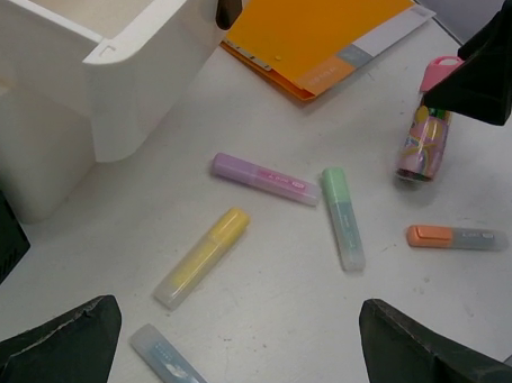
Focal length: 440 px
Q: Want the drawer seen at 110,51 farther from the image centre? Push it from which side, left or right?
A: right
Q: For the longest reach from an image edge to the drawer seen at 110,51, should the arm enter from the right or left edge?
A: right
